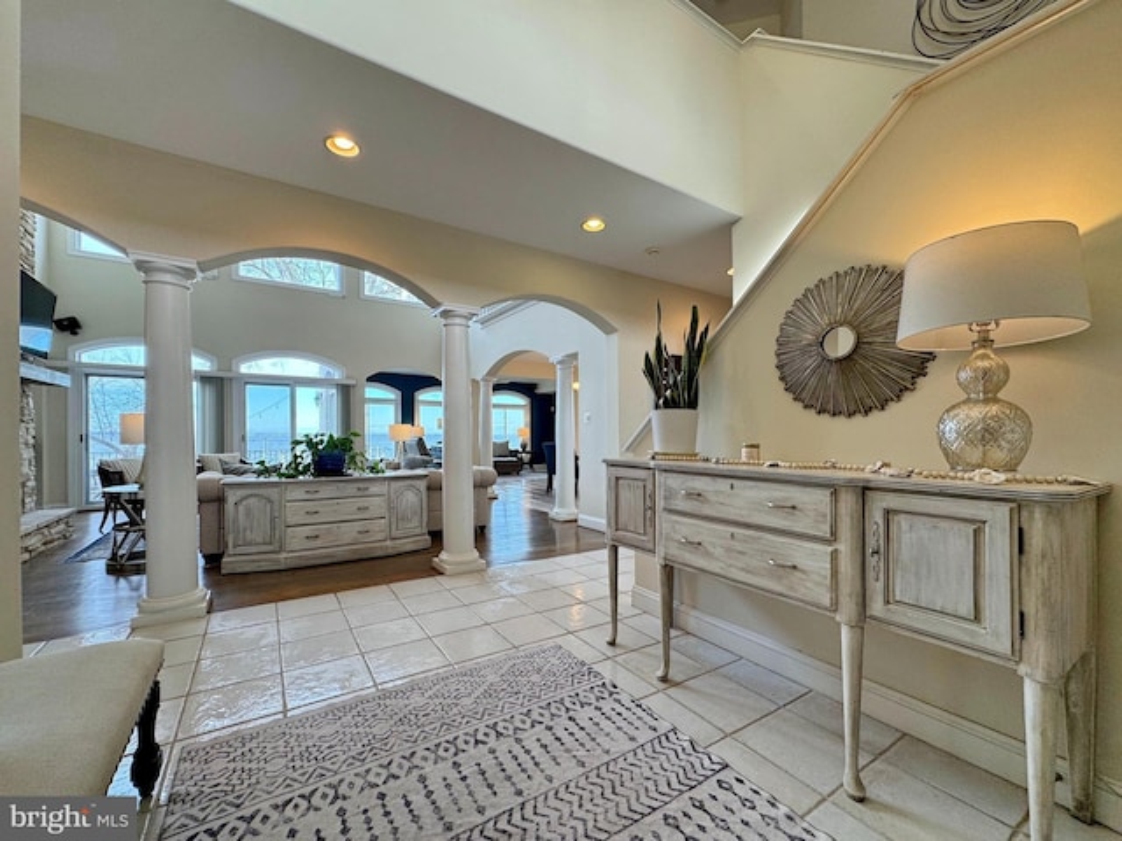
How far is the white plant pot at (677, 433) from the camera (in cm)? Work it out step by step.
Edges: (651, 429), (697, 429)
Actual size ≈ 24.7 cm
Size in the image = 697 - 651 = 46 px
Focal length ≈ 450 px
Depth = focal length * actual size / size in the image = 450 * 24.7 / 46 = 241.6 cm
